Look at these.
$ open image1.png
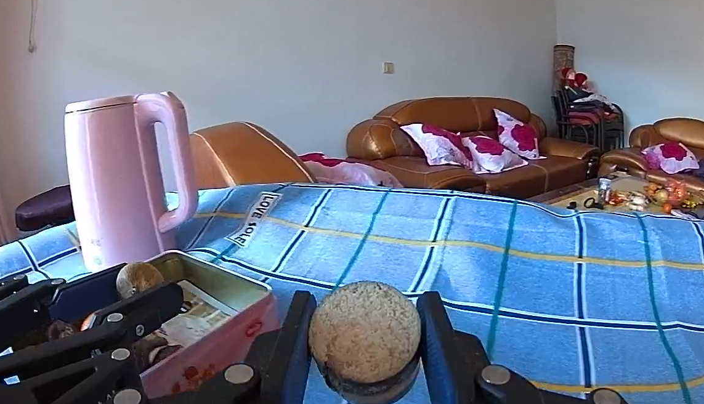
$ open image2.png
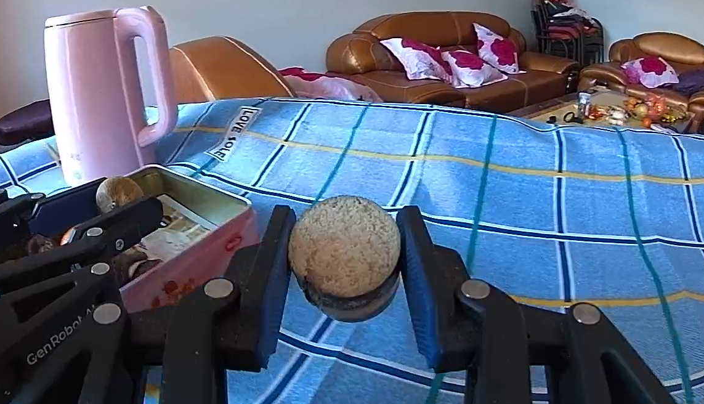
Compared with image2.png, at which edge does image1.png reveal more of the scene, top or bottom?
Top.
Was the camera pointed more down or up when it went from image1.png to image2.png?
Down.
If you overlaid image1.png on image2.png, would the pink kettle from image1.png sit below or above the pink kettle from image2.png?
Below.
